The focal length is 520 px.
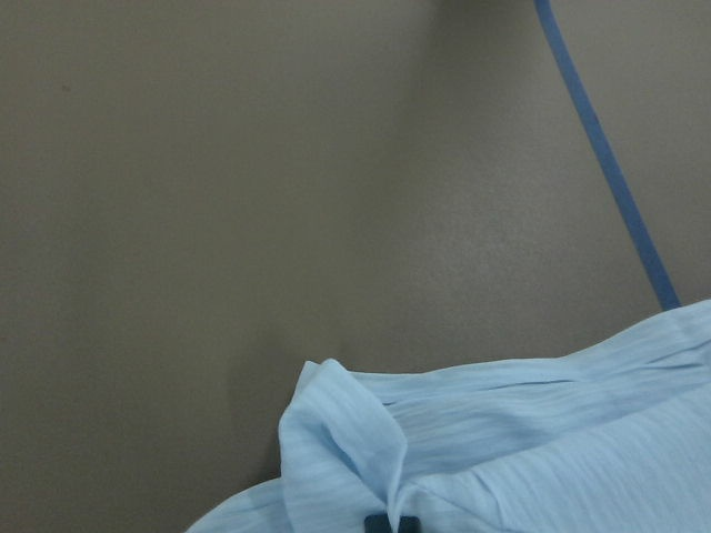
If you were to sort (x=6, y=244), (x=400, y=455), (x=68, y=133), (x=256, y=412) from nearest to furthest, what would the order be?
1. (x=400, y=455)
2. (x=256, y=412)
3. (x=6, y=244)
4. (x=68, y=133)

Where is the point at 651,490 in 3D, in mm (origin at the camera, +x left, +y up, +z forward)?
(-107, -80, 186)

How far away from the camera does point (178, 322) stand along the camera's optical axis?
222 mm

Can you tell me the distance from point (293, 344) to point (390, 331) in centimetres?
4.2

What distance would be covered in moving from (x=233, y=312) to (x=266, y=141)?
0.094m

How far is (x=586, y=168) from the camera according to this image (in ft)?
0.892

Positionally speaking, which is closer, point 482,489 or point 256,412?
point 482,489

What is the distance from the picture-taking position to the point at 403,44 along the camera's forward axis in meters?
0.300

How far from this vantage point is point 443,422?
0.663ft

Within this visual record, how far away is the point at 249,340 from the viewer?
0.221 metres

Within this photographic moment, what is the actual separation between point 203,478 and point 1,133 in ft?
0.650

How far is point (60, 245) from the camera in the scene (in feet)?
0.764

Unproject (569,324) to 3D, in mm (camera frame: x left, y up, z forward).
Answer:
(-96, -25, 234)

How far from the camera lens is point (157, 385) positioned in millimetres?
210

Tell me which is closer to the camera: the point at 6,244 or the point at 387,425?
the point at 387,425

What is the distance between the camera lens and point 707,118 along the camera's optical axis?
0.293 m

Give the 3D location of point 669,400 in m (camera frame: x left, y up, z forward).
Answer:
(-0.128, -0.054, 0.211)

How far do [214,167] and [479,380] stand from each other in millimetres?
161

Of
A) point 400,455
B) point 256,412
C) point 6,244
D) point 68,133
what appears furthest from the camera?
point 68,133

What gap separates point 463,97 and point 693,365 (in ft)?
0.573

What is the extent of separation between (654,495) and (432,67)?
234mm

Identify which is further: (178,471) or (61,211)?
(61,211)

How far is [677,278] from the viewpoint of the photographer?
0.248 meters
